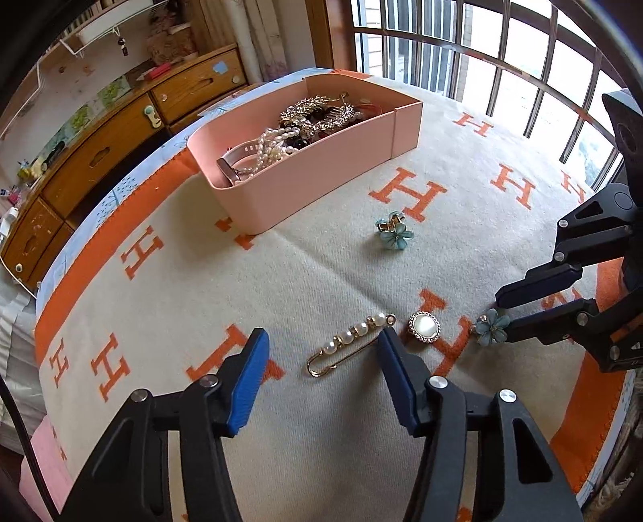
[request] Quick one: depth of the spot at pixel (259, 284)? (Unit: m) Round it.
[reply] 0.15 meters
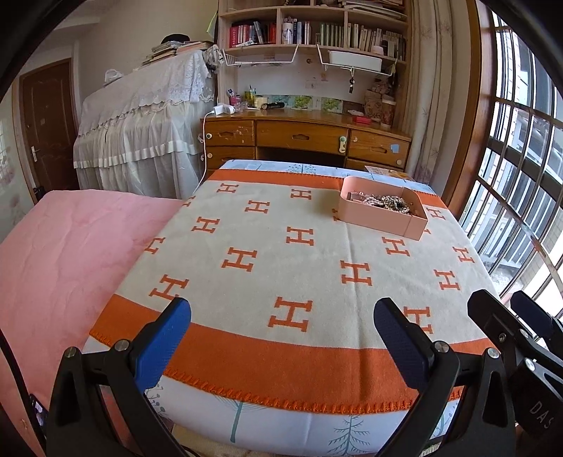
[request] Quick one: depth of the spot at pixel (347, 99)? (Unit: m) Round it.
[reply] 1.26 meters
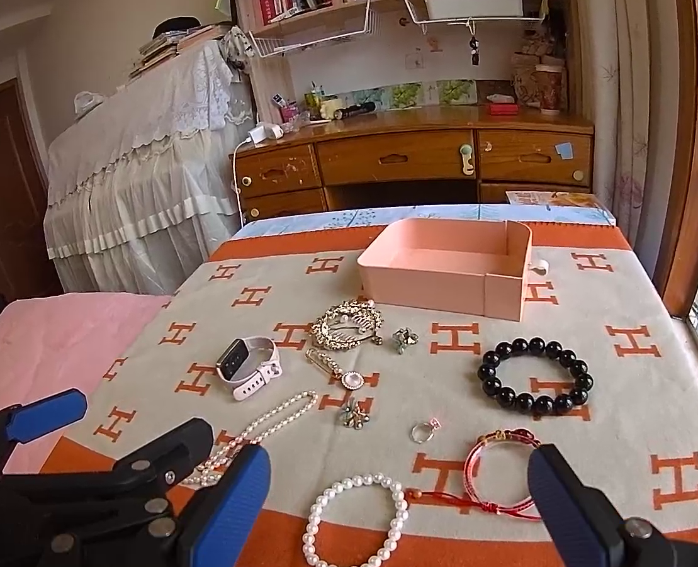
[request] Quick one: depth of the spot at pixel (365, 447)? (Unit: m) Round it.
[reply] 0.26 meters
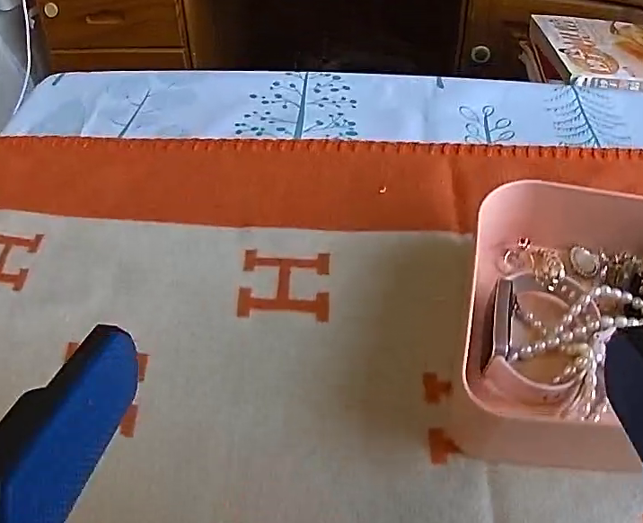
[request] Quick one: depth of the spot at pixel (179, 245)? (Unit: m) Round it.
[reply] 0.30 meters
